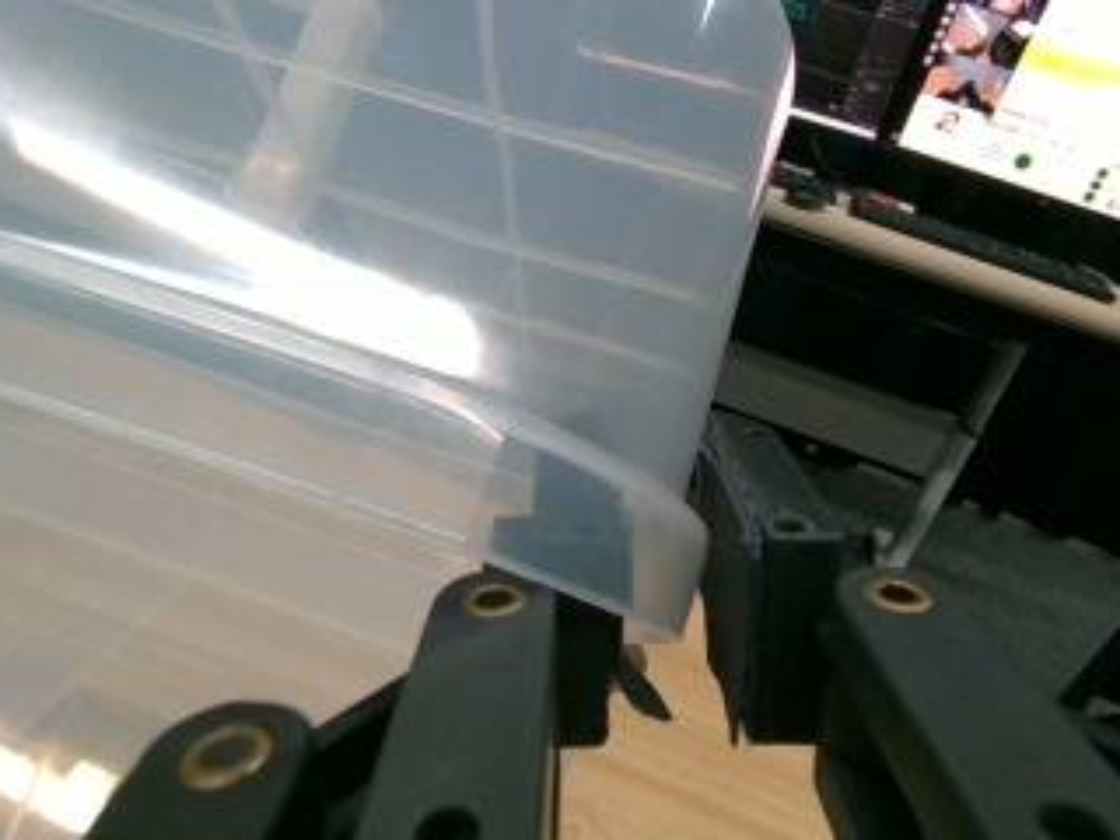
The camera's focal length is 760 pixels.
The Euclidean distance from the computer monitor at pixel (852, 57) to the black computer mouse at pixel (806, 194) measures 34 cm.
